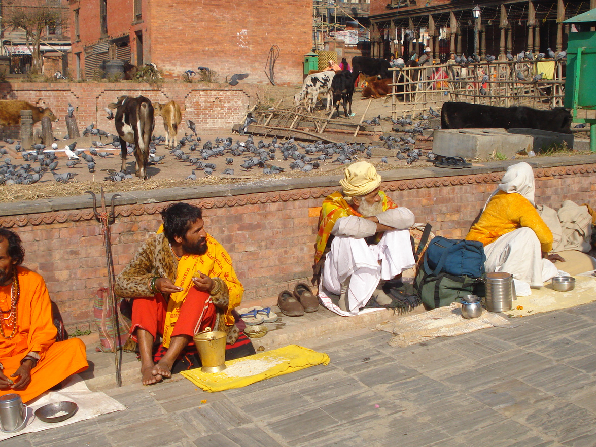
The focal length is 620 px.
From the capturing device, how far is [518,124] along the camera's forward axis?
1219cm

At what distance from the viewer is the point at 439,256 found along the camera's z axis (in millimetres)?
5858

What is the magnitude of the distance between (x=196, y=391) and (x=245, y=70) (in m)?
21.6

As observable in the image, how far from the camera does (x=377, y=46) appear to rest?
113ft

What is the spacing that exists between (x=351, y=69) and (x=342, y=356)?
2798 cm

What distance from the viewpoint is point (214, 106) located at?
71.1 ft

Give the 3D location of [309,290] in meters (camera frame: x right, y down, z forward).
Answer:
(0.11, 0.63, 5.80)

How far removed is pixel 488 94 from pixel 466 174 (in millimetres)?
10487

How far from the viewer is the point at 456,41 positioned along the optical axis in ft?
100

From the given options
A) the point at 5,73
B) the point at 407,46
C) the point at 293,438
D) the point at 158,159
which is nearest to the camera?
the point at 293,438

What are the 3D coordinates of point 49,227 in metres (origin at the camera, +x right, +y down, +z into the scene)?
(-1.97, 0.03, 4.86)

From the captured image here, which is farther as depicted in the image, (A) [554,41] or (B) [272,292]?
(A) [554,41]

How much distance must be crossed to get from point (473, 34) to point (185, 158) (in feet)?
77.9

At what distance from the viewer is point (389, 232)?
227 inches

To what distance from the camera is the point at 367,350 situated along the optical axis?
4.93 m

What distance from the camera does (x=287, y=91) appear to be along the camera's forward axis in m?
23.4

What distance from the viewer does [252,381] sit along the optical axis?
4313 mm

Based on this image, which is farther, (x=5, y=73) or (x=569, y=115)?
(x=5, y=73)

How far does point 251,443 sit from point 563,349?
2.62 m

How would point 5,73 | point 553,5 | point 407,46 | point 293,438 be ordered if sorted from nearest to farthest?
1. point 293,438
2. point 5,73
3. point 553,5
4. point 407,46

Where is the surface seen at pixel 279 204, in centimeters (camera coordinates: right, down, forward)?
(-18, -19, 592)

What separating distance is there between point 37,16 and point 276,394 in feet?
122

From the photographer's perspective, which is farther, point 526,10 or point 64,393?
point 526,10
